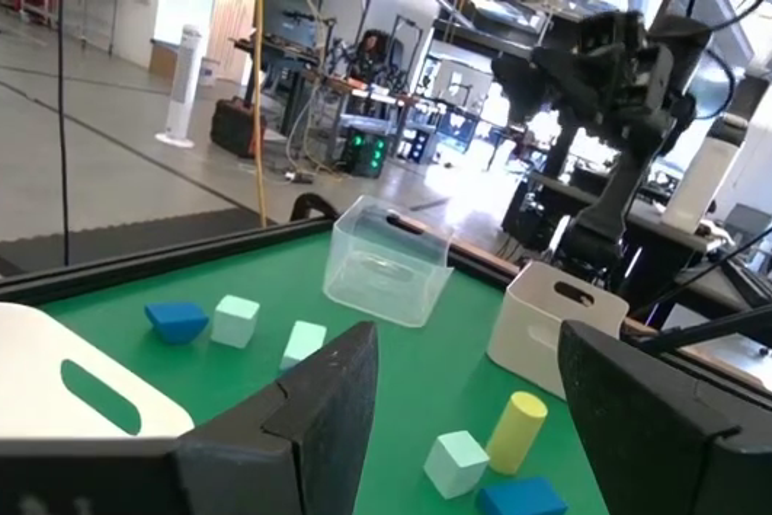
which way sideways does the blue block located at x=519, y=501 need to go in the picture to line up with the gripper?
left
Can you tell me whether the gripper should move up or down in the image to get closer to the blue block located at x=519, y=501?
down
